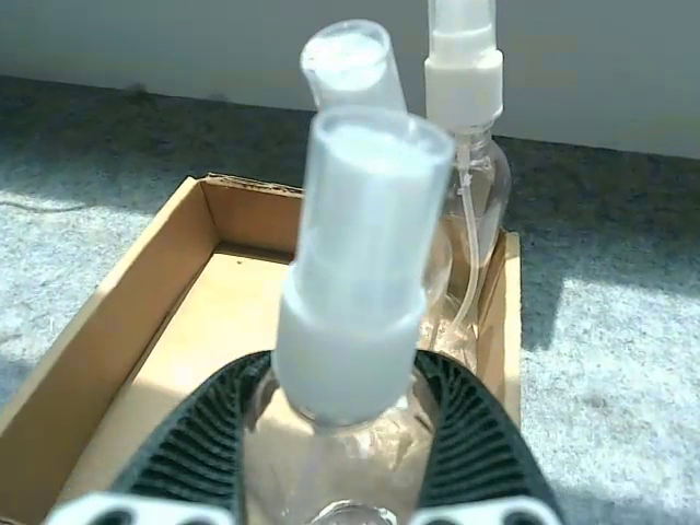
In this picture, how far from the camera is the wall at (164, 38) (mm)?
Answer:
Its depth is about 337 mm.
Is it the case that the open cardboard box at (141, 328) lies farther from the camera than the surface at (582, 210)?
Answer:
Nope.
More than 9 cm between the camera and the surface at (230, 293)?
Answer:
Yep.
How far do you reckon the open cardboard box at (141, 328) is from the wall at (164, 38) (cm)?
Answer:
22.7 cm or so.
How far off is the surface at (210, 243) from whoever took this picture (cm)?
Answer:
Depth: 24.9 cm.
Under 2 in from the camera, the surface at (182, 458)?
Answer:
Nope.
